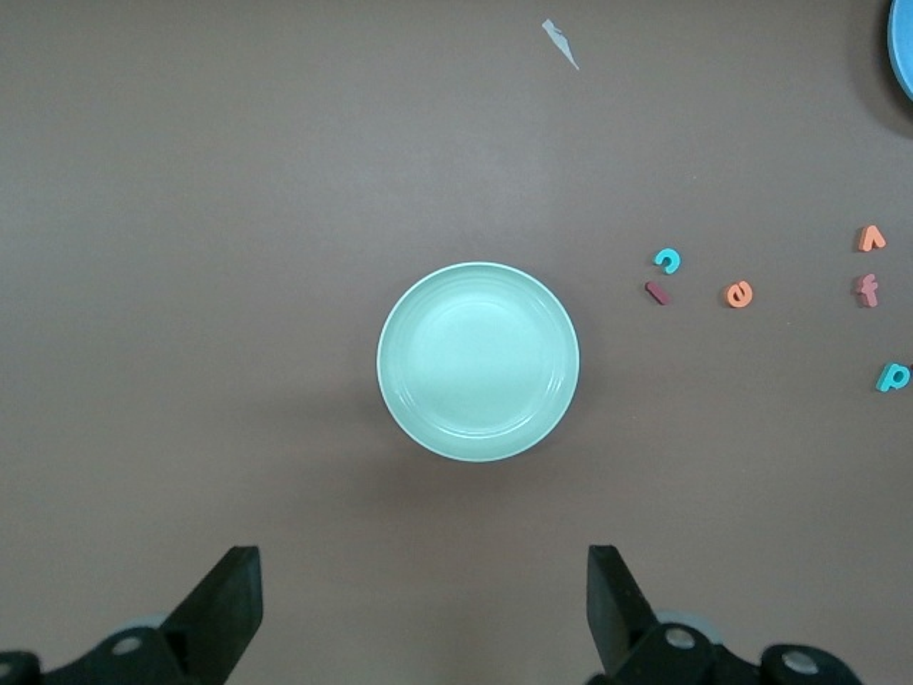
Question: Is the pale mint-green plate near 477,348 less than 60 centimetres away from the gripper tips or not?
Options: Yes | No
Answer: Yes

